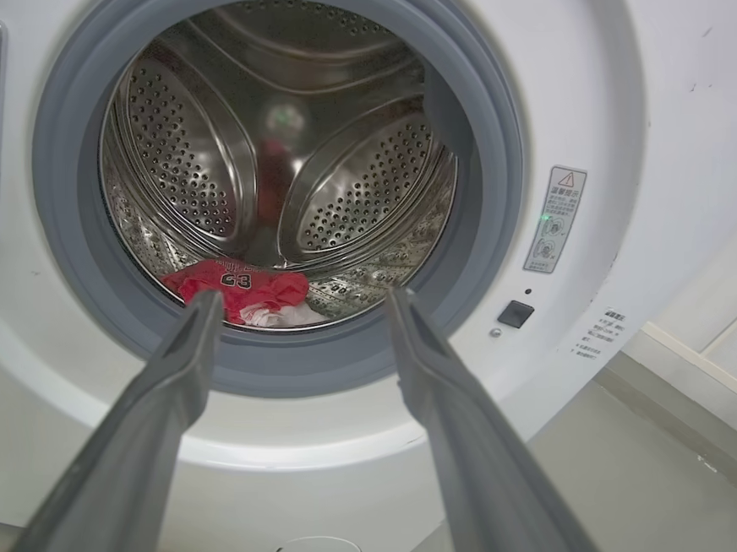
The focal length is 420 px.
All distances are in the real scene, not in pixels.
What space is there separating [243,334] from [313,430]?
0.120 m

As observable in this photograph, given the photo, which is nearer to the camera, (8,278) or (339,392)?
(8,278)

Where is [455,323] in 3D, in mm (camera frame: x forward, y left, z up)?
(362, -71, -40)

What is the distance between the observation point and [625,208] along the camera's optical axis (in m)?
0.311

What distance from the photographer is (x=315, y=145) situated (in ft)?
2.096

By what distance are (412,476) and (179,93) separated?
23.06 inches

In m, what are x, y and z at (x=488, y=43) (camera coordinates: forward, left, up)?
(0.255, -0.070, 0.138)

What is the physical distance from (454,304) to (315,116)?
0.399m

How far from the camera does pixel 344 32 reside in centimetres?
55.8

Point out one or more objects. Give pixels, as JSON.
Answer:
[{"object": "grey ring", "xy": [65, 235]}]

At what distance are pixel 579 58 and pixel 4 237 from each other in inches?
15.80

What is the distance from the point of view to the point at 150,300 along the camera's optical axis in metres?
0.362

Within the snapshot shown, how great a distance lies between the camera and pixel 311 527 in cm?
47.1

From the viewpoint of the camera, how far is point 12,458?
35.2 centimetres

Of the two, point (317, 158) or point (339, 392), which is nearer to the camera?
point (339, 392)

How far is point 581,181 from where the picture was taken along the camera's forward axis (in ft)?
1.026

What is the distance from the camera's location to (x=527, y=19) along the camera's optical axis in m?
0.251
